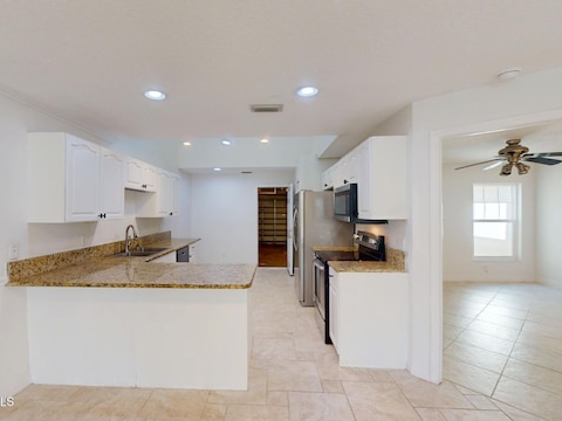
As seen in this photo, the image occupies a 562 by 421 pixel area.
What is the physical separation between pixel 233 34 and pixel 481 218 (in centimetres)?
625

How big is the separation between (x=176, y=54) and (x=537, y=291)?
6541mm

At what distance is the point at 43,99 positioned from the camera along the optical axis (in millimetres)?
2093

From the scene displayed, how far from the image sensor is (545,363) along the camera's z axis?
113 inches

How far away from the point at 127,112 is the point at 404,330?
3256 millimetres

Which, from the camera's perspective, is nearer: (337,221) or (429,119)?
(429,119)

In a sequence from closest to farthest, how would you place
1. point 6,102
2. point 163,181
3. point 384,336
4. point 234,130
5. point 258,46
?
point 258,46 < point 6,102 < point 384,336 < point 234,130 < point 163,181

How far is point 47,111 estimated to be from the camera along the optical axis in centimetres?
229

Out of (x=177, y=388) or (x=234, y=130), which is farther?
(x=234, y=130)

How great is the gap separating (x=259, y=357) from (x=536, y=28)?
3.06 m

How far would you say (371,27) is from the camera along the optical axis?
1444 millimetres

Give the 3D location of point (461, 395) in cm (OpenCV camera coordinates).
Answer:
(139, 145, 232)

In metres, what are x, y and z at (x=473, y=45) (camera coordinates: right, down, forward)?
(1.06, -0.93, 1.67)

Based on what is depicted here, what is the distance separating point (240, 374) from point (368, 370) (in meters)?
1.18

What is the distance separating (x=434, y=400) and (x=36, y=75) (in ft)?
12.2

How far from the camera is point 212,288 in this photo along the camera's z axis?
6.61ft

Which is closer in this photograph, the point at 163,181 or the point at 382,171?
the point at 382,171

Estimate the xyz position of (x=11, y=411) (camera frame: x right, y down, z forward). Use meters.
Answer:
(-1.95, 1.45, 1.80)

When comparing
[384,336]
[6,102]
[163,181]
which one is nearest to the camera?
[6,102]

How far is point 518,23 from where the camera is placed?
1.50 m

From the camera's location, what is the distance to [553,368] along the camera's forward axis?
2782 millimetres

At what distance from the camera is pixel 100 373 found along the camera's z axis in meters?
2.13

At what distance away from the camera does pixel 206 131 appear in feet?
10.3
